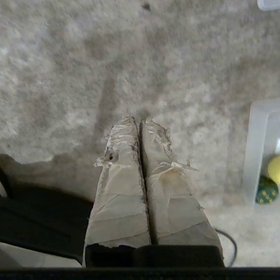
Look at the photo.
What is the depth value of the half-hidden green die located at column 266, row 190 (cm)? 56.3
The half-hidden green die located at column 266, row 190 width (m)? 0.048
